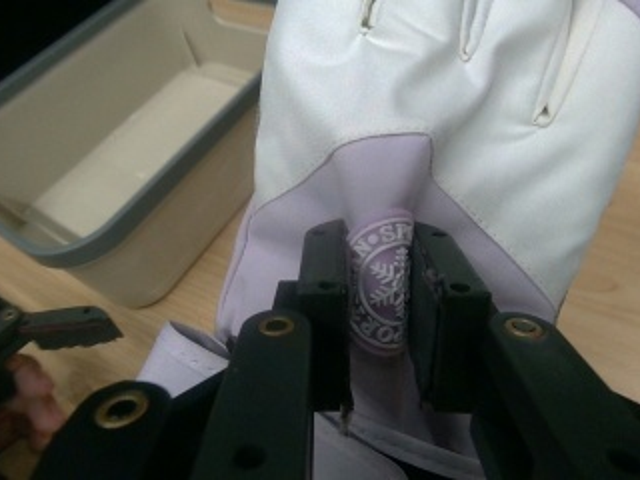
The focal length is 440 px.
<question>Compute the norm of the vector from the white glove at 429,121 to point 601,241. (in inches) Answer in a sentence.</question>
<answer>distance from the white glove at 429,121 to point 601,241 is roughly 9.7 inches</answer>
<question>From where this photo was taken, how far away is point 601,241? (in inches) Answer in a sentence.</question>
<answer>The z-distance from the camera to point 601,241 is 11.0 inches.</answer>
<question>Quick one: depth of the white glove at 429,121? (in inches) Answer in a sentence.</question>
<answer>The camera sees the white glove at 429,121 at a depth of 3.8 inches.</answer>
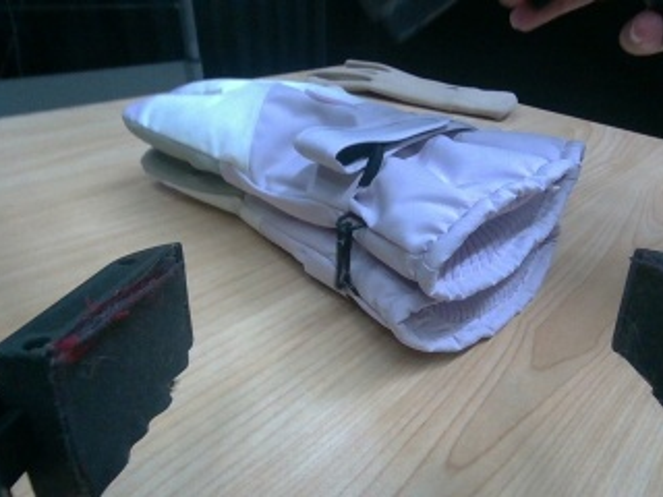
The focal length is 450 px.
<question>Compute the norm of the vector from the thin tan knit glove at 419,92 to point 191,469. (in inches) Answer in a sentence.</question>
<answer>distance from the thin tan knit glove at 419,92 to point 191,469 is roughly 17.4 inches</answer>
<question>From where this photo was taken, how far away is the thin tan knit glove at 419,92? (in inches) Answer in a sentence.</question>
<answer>The z-distance from the camera to the thin tan knit glove at 419,92 is 19.1 inches.</answer>
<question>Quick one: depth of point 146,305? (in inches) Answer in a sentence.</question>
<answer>The camera sees point 146,305 at a depth of 2.8 inches.</answer>
